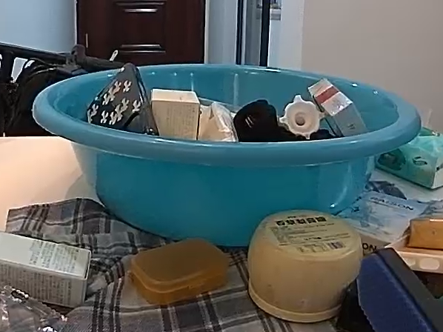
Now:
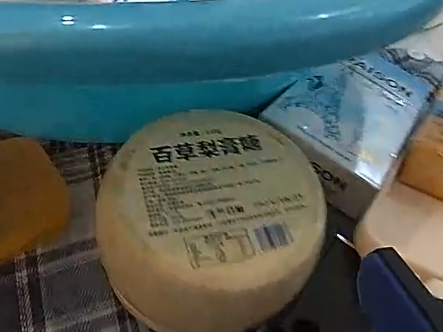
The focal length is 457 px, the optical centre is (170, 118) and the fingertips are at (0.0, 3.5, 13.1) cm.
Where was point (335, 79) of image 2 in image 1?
[365, 207]
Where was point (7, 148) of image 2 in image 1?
[189, 240]
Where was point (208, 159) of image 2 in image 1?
[302, 224]
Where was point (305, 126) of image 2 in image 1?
[350, 223]
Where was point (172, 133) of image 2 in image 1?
[284, 216]
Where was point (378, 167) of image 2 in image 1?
[392, 236]
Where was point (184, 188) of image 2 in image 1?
[292, 232]
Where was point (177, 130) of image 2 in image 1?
[285, 215]
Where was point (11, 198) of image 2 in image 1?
[196, 260]
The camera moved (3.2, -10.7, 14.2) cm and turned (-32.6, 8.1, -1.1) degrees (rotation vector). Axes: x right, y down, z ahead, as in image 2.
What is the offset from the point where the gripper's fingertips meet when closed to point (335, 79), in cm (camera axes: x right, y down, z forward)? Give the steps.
In image 1: (365, 207)
Lens distortion: too large to triangulate
Estimated depth ≈ 20.0 cm
Right of the camera ≈ 7.6 cm
Down from the camera ≈ -1.8 cm
From the fingertips = (right, down, depth) - fingertips = (7.6, -1.8, 20.0) - (0.0, 3.5, 13.1) = (7.6, -5.3, 6.9) cm
If I closed now, would that point be between the fingertips? no
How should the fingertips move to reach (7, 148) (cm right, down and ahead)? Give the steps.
In image 1: (189, 240)
Lens distortion: small
Without the rotation = (189, 240) rotated by (32.6, -8.1, 1.1) degrees = (122, -28)
Shift in y = -28 - 148 = -176 px
Pixels from centre = -28 - 118 = -146 px
Depth = (focal length * move down - pixels from centre * move ahead) / shift = (457 * (-10.7) - (-146) * 14.2) / (-176) = (-4889.9 - (-2073.2)) / (-176) = -2816.7 / (-176) = 16.0 cm
Right of the camera ≈ -6.0 cm
Down from the camera ≈ 1.1 cm
From the fingertips = (right, down, depth) - fingertips = (-6.0, 1.1, 16.0) - (0.0, 3.5, 13.1) = (-6.0, -2.4, 2.9) cm
If I closed now, would that point be between the fingertips? no
